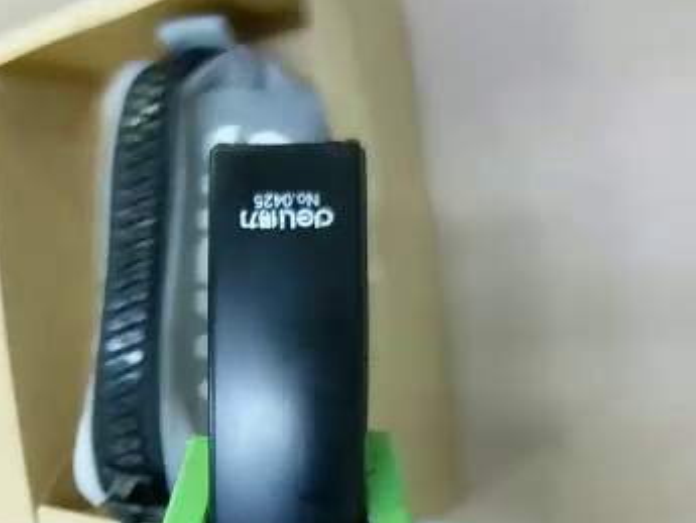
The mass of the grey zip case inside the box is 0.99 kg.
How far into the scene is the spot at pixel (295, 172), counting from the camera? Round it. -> 12 cm
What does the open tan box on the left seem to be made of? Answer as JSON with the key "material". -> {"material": "cardboard"}
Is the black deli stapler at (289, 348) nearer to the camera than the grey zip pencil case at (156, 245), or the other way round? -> The black deli stapler
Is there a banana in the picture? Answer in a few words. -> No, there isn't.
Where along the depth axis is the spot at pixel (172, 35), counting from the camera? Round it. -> 30 cm
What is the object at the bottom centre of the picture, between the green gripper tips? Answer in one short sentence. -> It is a black stapler.
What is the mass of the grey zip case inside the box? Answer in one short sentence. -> The grey zip case has a mass of 0.99 kg.
